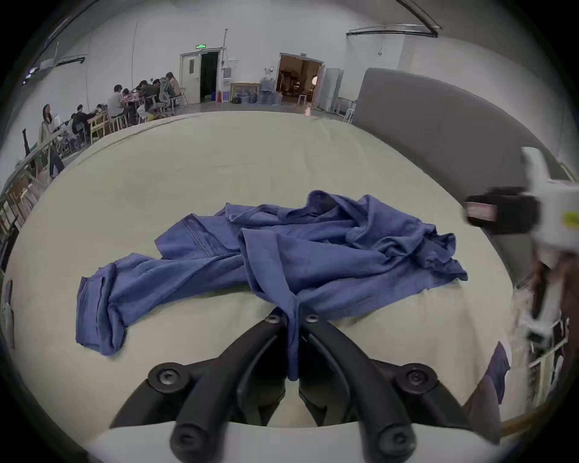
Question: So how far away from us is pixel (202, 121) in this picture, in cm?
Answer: 65.7cm.

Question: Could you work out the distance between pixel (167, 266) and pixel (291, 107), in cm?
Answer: 641.3cm.

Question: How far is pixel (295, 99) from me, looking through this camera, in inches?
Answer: 232.8in.

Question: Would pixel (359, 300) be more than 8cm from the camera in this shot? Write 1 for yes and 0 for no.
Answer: 1

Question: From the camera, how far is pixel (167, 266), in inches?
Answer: 5.2in.

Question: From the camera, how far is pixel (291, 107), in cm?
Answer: 488.0cm.

